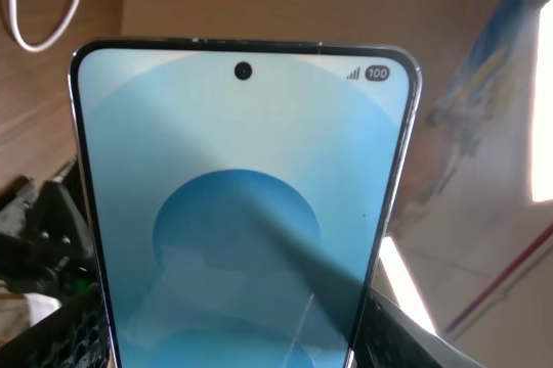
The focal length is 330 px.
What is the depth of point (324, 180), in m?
0.075
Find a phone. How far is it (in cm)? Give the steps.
Position in the image: (244, 133)
Endpoints: (87, 203), (391, 203)
Apparent size = 391 − 87 = 304 px
Physical size ≈ 7.1 cm
Depth = focal length × physical size ÷ apparent size = 330 × 7.1 ÷ 304 = 7.7 cm
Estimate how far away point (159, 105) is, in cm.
7.0
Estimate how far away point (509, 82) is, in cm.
171.8
